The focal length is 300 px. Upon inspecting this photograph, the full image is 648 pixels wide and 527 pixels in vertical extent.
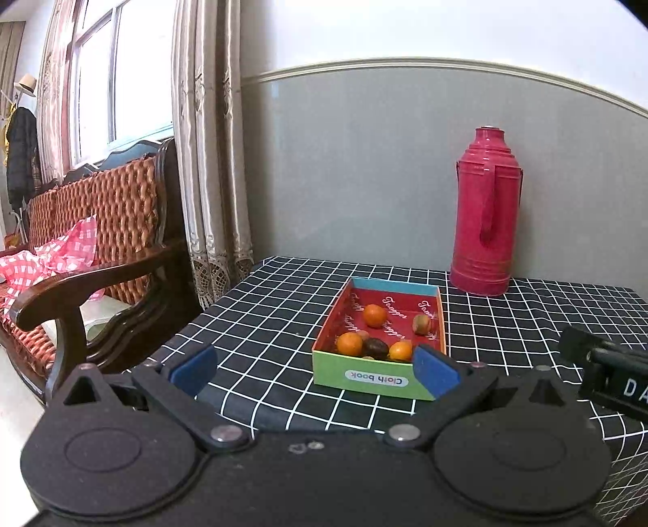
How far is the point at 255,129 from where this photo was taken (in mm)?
787

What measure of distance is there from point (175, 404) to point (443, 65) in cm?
81.9

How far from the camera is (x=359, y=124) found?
2.273 feet

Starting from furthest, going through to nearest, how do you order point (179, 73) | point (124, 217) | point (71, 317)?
point (124, 217), point (179, 73), point (71, 317)

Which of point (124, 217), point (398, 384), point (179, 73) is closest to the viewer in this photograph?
point (398, 384)

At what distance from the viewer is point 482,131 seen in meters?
0.510

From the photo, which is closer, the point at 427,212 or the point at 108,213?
the point at 427,212

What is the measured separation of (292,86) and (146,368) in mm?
832

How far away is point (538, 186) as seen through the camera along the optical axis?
0.581 m

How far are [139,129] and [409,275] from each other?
48.93 inches

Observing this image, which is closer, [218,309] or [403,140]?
[218,309]

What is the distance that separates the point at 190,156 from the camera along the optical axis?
2.325 feet

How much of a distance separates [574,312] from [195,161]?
99.6 centimetres

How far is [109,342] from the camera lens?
64.8cm

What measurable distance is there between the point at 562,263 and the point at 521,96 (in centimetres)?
44.8

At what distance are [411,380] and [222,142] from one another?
2.391 ft

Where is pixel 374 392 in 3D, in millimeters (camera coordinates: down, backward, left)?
(146, -354, -71)

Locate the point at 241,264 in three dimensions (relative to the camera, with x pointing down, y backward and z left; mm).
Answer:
(-32, -848, 219)

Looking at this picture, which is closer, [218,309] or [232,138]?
[218,309]

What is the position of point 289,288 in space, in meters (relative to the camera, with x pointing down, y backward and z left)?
(0.029, -0.660, 0.061)

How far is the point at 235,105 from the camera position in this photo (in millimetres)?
694

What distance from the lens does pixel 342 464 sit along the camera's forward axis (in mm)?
51

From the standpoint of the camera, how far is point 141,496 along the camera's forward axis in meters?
0.036
